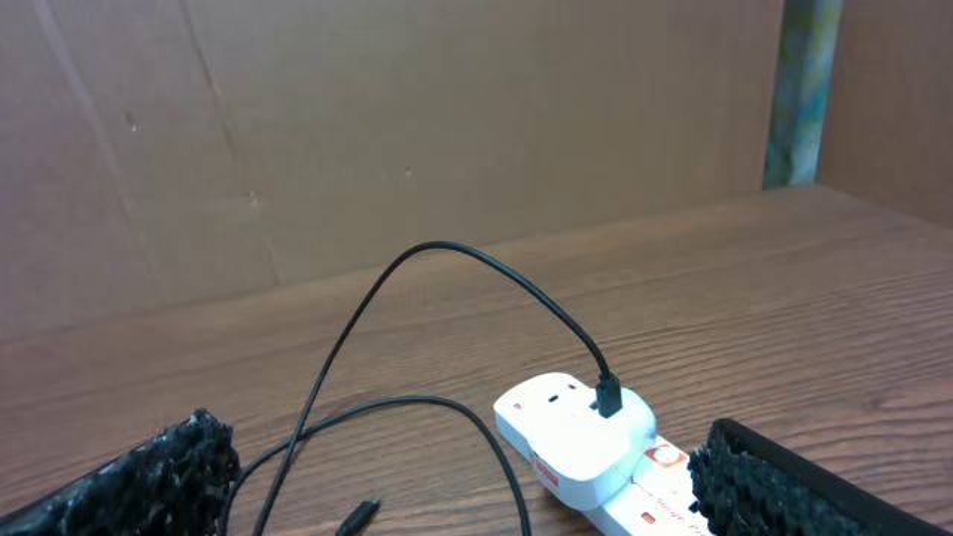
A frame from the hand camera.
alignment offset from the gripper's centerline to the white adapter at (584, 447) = right 5.7 cm, down 11.8 cm
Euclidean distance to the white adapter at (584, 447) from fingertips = 17.6 cm
